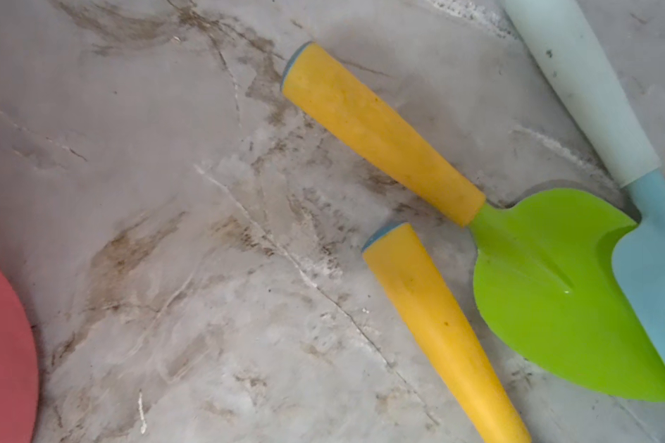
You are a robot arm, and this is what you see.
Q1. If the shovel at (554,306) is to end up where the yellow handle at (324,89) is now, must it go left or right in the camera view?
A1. left

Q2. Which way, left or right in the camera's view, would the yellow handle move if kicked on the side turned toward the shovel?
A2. left

